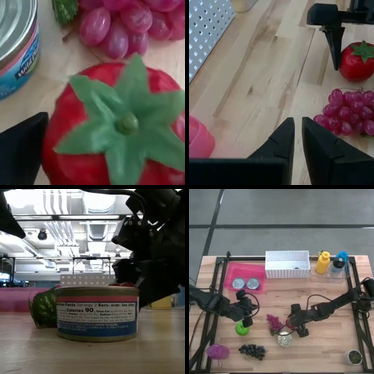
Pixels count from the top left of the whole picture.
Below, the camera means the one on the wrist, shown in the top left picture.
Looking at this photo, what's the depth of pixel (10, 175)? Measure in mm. 71 mm.
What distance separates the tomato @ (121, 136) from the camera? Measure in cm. Approximately 7.0 cm.
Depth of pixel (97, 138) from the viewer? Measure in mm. Roughly 67 mm from the viewpoint.
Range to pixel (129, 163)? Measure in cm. Looks like 6.6 cm.
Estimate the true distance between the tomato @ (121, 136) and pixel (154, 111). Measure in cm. Close to 1.4 cm.
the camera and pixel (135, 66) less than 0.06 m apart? no
